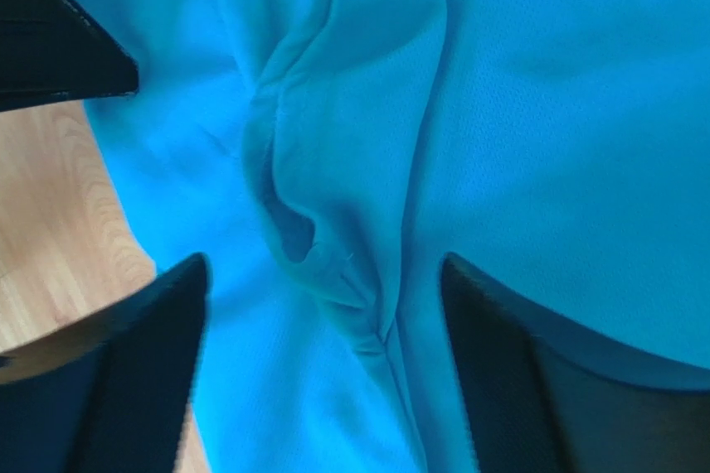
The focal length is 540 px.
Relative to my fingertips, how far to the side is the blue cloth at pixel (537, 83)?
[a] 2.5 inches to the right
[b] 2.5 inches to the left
[a] 2.5 inches to the right

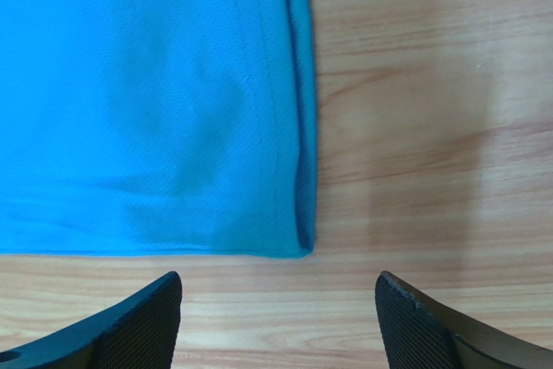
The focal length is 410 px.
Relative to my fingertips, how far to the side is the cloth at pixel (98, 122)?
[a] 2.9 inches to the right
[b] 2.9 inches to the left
[b] 2.9 inches to the left

